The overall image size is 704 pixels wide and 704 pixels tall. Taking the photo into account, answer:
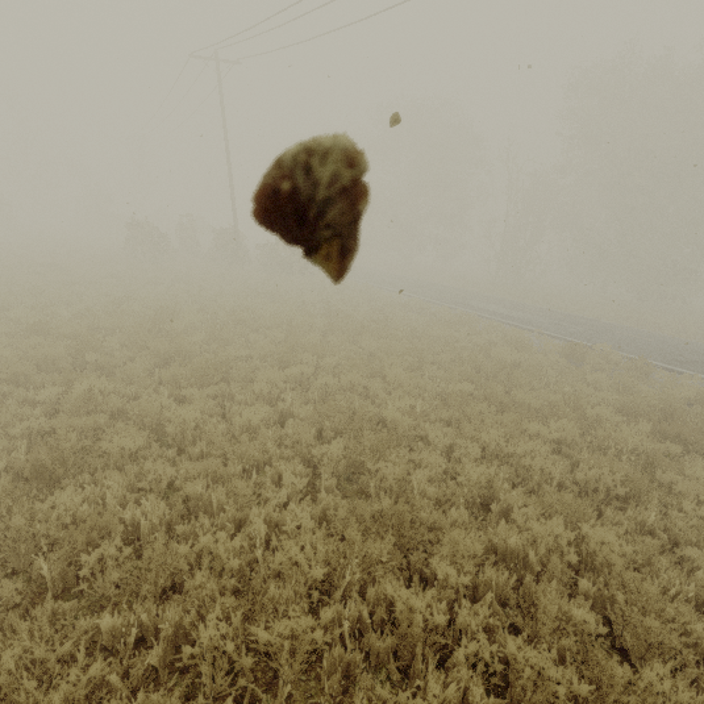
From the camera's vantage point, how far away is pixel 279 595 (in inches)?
156

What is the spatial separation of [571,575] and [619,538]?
1049mm

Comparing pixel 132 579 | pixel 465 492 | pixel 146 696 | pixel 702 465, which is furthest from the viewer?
pixel 702 465

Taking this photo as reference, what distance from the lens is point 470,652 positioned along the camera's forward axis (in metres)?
3.55

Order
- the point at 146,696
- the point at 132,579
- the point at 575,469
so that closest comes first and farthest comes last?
1. the point at 146,696
2. the point at 132,579
3. the point at 575,469

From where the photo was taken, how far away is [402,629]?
3656 mm

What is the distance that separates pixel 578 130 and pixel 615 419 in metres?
29.6

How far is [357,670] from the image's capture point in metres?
3.52

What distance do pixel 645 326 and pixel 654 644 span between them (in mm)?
23536

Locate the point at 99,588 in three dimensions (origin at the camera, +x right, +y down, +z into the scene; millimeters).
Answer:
(-2362, 2207, 3960)

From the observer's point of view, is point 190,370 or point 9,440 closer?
point 9,440

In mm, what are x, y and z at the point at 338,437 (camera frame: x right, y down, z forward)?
(-216, 1360, 6768)

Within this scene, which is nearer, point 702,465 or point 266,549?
point 266,549

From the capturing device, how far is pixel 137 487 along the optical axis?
5.30 m

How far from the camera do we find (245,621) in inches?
144

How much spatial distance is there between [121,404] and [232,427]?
2000 millimetres

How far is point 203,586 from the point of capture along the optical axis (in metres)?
3.86

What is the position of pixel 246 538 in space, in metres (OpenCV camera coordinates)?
(-1.13, 2.00, 4.55)

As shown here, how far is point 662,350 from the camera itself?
621 inches

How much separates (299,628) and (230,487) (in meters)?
2.31

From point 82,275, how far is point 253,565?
58.2 ft

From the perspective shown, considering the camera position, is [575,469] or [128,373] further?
[128,373]

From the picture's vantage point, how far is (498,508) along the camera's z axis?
5.66 m
